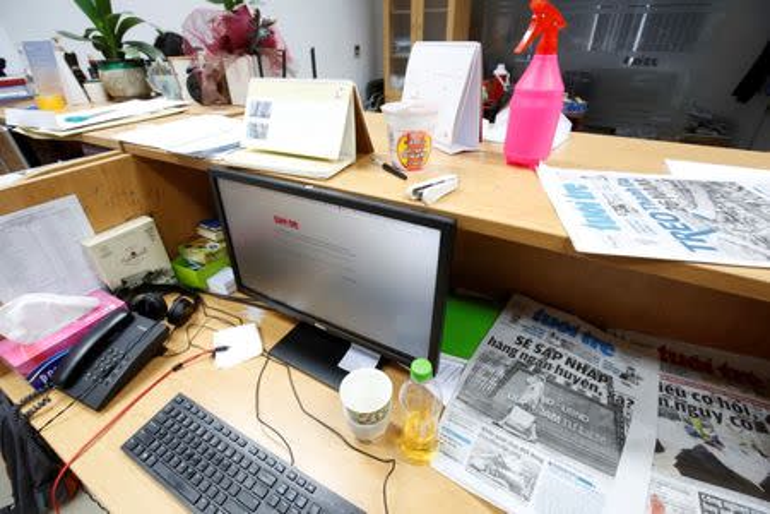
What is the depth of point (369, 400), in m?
0.633
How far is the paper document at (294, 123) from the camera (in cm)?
64.1
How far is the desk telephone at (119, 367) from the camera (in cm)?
75.2
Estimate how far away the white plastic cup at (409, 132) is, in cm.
57.3
